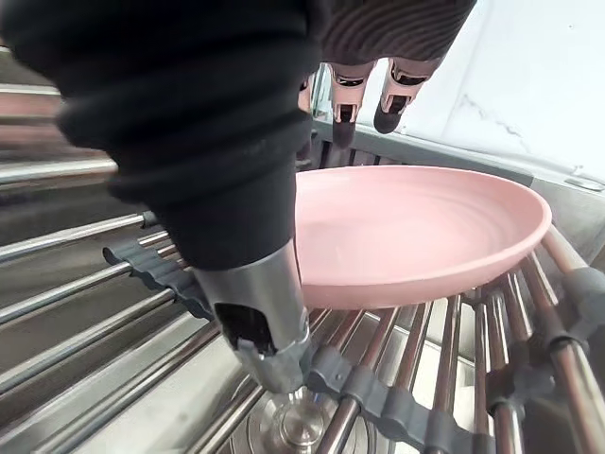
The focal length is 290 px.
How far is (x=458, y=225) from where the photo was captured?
18.6cm

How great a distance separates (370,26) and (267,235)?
0.054 metres

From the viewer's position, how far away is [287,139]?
52 millimetres

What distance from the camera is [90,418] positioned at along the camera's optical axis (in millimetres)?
109

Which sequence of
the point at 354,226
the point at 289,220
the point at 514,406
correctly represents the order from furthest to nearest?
the point at 354,226
the point at 514,406
the point at 289,220

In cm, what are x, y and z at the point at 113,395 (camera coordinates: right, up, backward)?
(-7.5, -6.6, -11.9)

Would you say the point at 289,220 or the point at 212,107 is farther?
the point at 289,220

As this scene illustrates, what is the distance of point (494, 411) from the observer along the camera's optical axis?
8.9cm

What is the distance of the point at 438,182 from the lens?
0.723 ft

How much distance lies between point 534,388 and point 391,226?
13.3cm

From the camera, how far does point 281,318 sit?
6.9 centimetres

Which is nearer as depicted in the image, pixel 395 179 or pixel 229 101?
pixel 229 101

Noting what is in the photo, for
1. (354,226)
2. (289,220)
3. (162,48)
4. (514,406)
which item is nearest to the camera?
(162,48)

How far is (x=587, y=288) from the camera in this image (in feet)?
0.233

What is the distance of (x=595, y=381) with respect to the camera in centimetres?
6.2

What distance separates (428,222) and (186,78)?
0.632ft

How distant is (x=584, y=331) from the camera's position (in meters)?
0.072

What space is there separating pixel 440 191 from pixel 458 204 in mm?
21

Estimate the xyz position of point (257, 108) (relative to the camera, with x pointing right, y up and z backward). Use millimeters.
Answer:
(-6, 20, -45)

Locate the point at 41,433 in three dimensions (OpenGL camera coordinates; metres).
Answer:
(-0.124, -0.096, -0.138)

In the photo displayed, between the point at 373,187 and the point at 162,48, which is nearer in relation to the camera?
the point at 162,48

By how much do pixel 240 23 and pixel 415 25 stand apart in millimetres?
51

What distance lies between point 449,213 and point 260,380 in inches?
6.86
